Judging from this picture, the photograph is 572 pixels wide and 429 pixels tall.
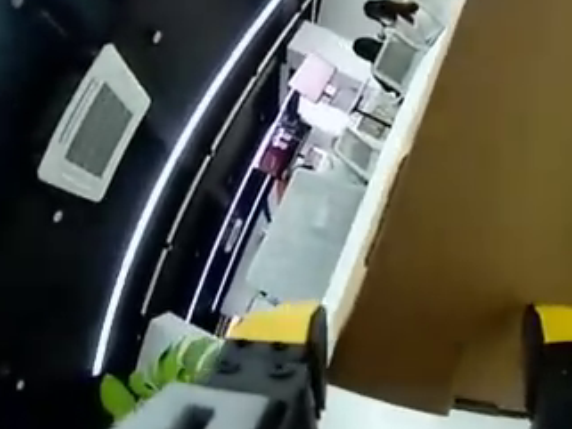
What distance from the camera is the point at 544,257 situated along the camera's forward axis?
11.5cm

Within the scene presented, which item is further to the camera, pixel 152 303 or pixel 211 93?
pixel 152 303

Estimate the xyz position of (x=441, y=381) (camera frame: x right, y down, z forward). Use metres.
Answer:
(0.046, 0.057, 0.108)

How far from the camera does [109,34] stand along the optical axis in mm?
2268

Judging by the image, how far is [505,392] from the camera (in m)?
0.108

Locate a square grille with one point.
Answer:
[88,127]

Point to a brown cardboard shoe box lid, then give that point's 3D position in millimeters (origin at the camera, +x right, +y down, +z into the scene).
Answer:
(524, 141), at (91, -27, 121)

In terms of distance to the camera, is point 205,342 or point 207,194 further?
point 207,194

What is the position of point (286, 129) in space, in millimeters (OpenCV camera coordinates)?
(-13, -818, 3601)

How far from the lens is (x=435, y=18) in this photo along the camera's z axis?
7.933ft

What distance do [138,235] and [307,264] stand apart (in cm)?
314.6

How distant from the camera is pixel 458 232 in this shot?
11.5cm

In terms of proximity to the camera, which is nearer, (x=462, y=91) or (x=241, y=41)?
(x=462, y=91)

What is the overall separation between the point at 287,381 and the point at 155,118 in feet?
12.044

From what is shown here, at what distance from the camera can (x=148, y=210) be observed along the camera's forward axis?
3.922 meters

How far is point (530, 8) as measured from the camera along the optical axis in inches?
5.00

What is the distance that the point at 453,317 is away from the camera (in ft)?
0.363

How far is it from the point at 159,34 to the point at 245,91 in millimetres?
2475
